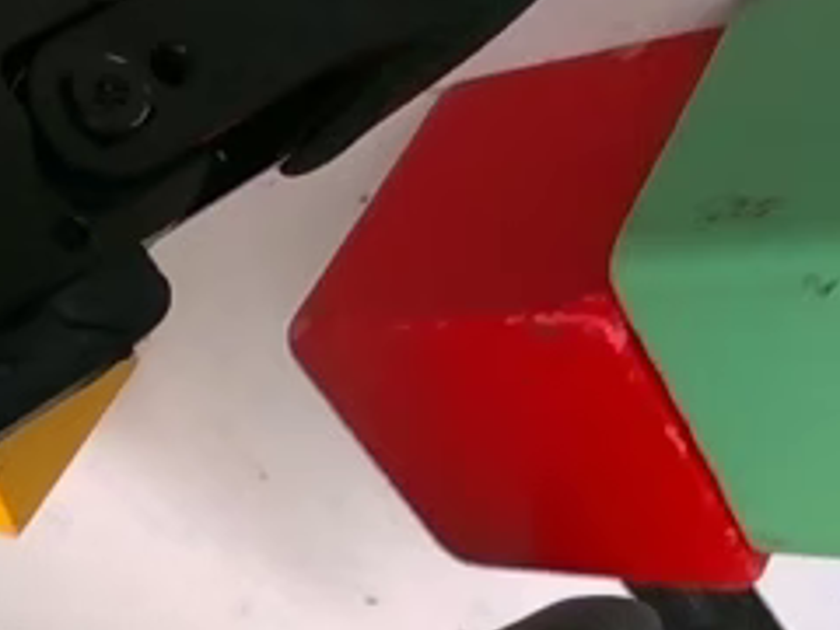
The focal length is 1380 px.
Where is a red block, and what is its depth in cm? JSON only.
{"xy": [463, 334], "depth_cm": 15.0}
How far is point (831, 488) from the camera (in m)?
0.142
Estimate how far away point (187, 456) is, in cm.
32.9
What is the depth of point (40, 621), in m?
0.495
